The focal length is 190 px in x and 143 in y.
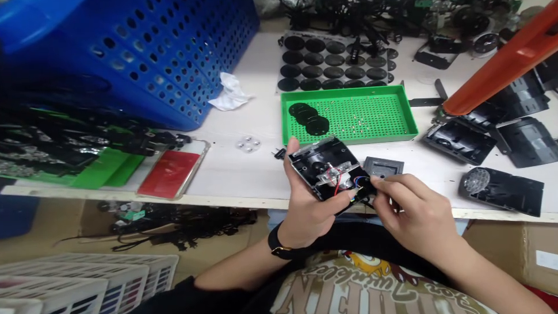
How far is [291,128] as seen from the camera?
1.242 feet

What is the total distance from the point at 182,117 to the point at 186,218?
20.81 inches

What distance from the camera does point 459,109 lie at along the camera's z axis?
167mm

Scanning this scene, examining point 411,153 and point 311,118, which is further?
point 311,118

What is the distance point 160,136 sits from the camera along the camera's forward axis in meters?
0.374

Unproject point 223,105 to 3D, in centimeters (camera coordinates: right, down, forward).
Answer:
(-10.7, -14.4, 45.6)

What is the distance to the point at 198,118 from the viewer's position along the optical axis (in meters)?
0.430

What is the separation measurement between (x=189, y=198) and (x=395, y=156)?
15.13 inches

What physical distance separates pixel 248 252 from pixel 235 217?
61.6cm

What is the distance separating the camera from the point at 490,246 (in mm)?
322

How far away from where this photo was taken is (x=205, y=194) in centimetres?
38.9

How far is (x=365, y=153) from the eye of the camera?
0.321 m

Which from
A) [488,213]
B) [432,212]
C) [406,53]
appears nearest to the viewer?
[432,212]

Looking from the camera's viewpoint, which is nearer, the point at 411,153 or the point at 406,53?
the point at 411,153

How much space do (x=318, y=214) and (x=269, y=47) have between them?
1.725ft

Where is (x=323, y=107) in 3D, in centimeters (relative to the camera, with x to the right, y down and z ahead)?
(9.2, -13.5, 37.8)

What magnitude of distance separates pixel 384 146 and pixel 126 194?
1.559 ft

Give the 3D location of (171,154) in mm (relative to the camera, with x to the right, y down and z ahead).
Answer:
(-187, -5, 428)

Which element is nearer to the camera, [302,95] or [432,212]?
[432,212]

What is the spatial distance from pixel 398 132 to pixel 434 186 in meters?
0.148

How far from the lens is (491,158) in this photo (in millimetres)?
245

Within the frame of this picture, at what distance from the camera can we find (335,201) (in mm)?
184

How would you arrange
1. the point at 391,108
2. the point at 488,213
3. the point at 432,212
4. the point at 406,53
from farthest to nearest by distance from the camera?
the point at 406,53 → the point at 391,108 → the point at 488,213 → the point at 432,212
